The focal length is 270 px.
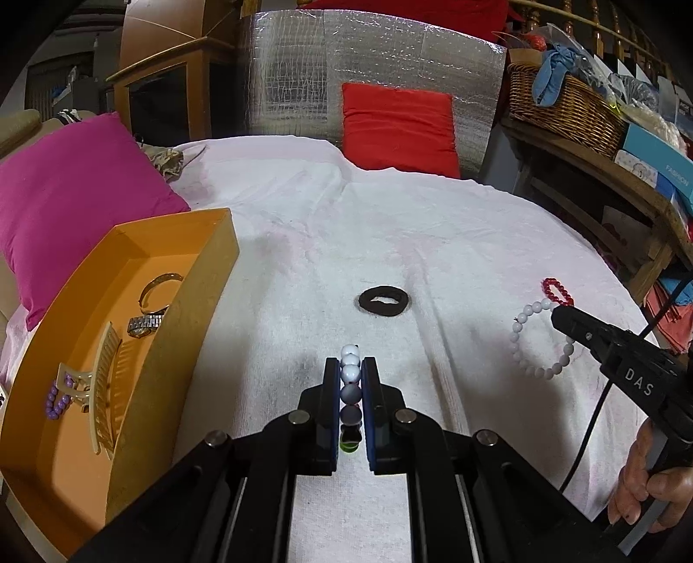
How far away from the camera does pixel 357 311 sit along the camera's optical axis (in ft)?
0.86

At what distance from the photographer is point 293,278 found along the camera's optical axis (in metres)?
0.29

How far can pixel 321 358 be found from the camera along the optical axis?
21.5 cm

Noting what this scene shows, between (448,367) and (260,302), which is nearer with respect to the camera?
(448,367)

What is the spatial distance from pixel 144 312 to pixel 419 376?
0.924 feet

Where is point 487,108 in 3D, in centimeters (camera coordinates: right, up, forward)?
(57.0, 75.7, 75.2)

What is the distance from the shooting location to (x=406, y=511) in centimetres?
13.4

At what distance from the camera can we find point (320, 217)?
0.40 m

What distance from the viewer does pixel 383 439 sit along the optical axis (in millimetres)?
72

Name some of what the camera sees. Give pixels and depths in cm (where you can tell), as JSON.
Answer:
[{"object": "white bracelet", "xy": [541, 338]}, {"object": "watch", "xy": [144, 325], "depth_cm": 20.6}, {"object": "bangle", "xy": [158, 281]}]

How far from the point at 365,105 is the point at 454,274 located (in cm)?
77.8

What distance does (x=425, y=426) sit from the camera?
7.1 cm

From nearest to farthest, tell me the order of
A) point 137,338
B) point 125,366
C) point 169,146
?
point 125,366, point 137,338, point 169,146

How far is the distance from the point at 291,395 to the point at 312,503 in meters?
0.08

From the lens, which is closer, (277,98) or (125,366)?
(125,366)

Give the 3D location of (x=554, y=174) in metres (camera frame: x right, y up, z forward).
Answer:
(0.935, 0.551, 0.822)

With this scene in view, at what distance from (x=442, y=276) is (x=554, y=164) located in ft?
3.75

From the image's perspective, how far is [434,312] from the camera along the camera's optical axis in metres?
0.26
